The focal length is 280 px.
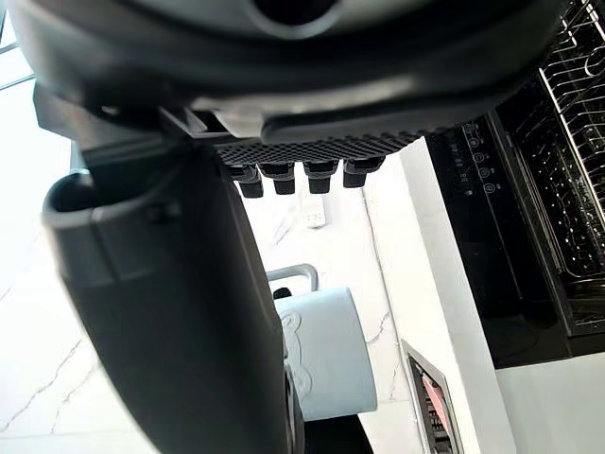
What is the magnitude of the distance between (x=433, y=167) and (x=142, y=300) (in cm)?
41.8

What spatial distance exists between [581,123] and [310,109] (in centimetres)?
56.5

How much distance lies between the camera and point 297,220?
1018 mm

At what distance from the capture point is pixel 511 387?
0.355 m

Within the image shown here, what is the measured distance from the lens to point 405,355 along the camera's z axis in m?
0.821

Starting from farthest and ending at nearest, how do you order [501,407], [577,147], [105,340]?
1. [577,147]
2. [501,407]
3. [105,340]

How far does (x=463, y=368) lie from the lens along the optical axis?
0.337m

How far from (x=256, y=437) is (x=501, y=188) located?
1.552 ft

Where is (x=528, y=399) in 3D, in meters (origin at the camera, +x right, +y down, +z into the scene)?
(0.273, 0.207, 0.349)

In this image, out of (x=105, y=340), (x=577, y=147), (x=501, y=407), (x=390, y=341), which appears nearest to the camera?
(x=105, y=340)

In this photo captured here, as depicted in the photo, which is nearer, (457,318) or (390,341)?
(457,318)

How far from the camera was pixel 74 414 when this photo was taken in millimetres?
887

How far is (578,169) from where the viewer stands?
1.411ft

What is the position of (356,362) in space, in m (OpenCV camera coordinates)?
(0.027, 0.073, 0.158)

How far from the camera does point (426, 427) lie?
0.658 m

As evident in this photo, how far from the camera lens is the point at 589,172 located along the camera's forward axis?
1.335 ft

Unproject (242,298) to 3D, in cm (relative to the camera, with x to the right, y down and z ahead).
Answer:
(-1.4, 1.4, 6.0)

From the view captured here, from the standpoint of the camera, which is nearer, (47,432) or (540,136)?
(540,136)

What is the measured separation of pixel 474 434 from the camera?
32.4 cm

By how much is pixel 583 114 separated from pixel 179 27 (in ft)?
1.936

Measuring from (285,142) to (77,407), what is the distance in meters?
1.243

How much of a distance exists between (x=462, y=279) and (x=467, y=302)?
28 millimetres

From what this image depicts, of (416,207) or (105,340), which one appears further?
(416,207)
